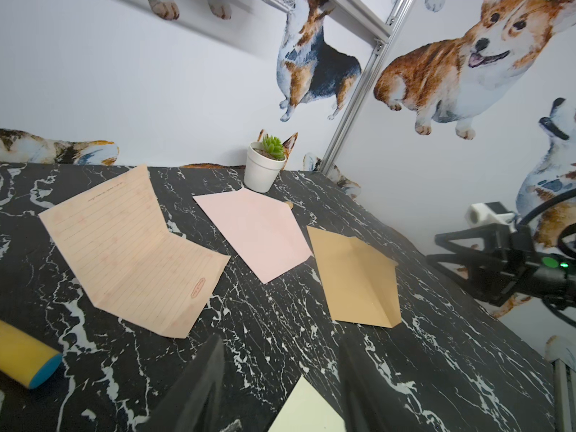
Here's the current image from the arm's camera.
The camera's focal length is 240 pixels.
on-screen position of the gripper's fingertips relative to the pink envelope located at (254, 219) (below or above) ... below
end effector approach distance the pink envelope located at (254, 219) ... 14 inches
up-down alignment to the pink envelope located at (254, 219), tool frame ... down 6 inches
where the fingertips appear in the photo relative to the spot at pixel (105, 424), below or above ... above
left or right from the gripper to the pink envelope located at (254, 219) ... left
